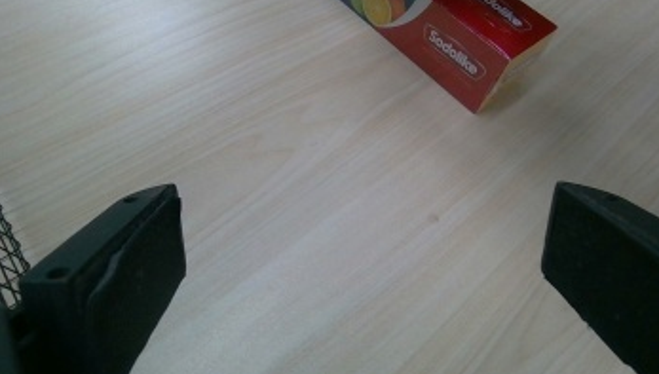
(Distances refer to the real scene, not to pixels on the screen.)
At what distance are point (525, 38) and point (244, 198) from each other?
0.637 feet

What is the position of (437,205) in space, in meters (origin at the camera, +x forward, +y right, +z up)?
(0.244, 0.064, -0.011)

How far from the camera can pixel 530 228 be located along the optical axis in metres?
0.243

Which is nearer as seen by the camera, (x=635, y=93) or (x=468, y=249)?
(x=468, y=249)

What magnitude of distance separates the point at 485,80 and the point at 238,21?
0.594 feet

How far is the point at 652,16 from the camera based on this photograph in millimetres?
356

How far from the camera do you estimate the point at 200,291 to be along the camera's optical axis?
0.208 meters

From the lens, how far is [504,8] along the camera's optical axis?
0.852ft

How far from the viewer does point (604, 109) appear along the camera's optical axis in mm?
296

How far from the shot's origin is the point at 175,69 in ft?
0.903

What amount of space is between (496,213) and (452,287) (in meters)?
0.056

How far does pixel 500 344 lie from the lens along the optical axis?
20.9 centimetres

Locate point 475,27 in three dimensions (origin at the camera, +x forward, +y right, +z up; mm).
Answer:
(250, 89, 98)

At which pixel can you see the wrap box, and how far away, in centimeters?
(451, 12), 25.5 centimeters

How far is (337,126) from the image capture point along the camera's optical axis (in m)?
0.265

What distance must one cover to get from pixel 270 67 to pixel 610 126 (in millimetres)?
242

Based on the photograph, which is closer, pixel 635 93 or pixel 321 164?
pixel 321 164
